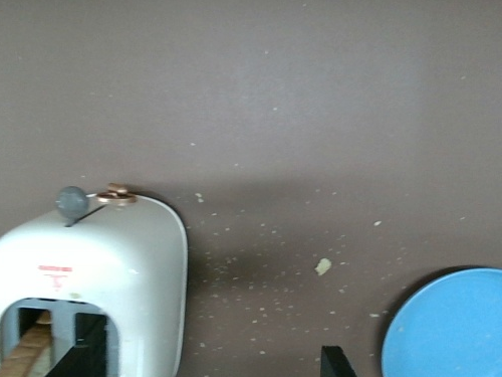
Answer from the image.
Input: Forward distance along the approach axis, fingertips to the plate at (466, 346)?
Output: Roughly 26.7 cm.
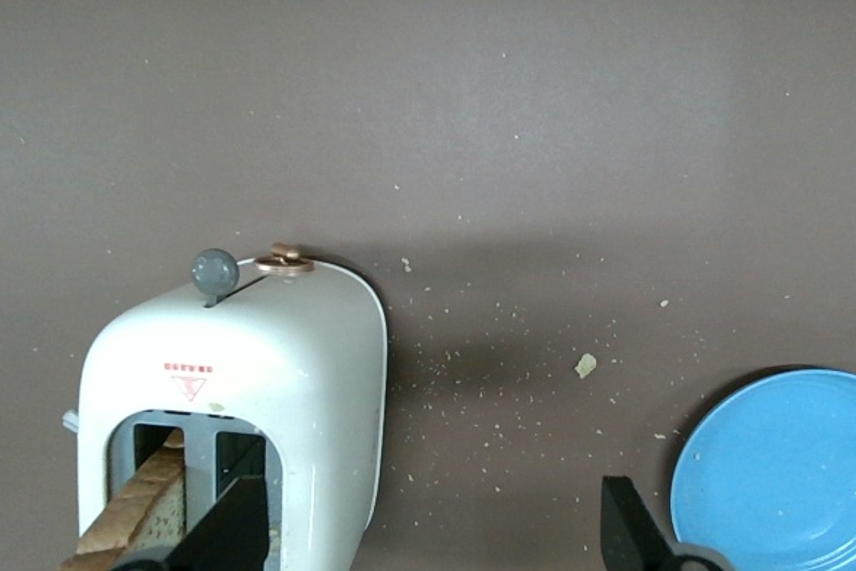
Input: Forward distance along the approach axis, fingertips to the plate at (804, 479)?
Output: Roughly 26.9 cm.
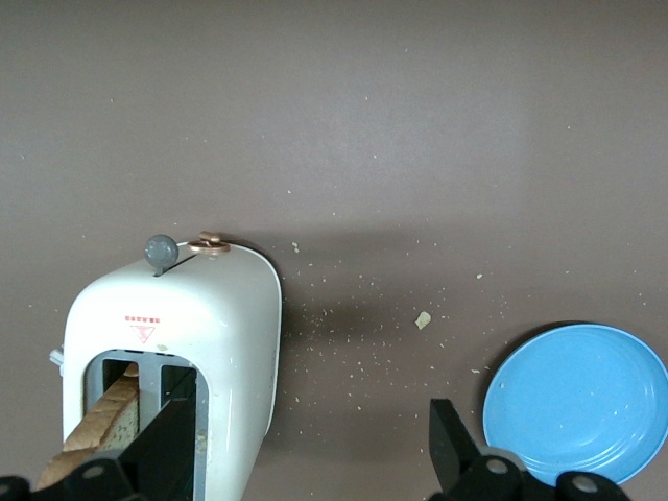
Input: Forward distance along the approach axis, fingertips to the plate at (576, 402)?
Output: Roughly 26.9 cm.
